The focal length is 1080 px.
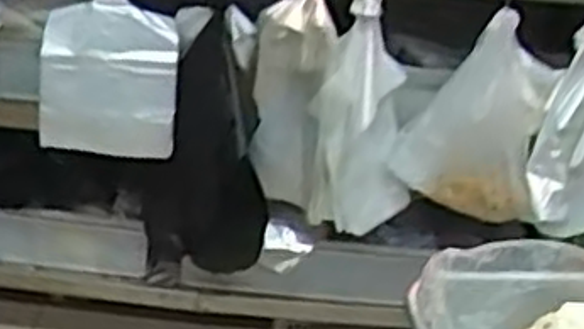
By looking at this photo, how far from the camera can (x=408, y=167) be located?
5.527ft

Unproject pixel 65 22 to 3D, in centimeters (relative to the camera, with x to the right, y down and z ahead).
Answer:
(-35.1, -21.9, 166.4)

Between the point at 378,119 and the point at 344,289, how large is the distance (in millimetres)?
392

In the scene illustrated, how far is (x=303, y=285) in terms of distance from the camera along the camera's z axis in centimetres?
187.1

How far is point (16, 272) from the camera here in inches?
76.11

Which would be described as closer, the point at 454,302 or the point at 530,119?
the point at 454,302

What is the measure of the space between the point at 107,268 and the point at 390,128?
600 mm

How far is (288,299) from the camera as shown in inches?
75.28

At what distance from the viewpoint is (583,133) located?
1.594 m

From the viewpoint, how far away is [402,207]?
1.746m

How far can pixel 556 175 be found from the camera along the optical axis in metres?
1.616

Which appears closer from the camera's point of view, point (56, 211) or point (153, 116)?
point (153, 116)

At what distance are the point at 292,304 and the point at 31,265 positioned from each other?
0.476 metres

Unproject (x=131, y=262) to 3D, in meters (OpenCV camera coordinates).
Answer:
(-0.285, 0.172, 1.898)

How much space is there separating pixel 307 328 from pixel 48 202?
52.3 cm

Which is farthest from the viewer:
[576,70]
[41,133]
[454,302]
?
[41,133]

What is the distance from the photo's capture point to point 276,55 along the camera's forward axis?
62.63 inches

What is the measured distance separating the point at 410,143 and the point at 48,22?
589mm

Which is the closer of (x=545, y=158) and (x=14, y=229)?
(x=545, y=158)

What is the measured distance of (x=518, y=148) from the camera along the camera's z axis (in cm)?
160.0

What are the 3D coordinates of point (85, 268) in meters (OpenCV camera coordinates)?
(-0.371, 0.187, 1.920)

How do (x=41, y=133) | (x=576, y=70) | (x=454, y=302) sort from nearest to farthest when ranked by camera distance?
(x=454, y=302)
(x=576, y=70)
(x=41, y=133)

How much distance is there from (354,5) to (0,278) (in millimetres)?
845
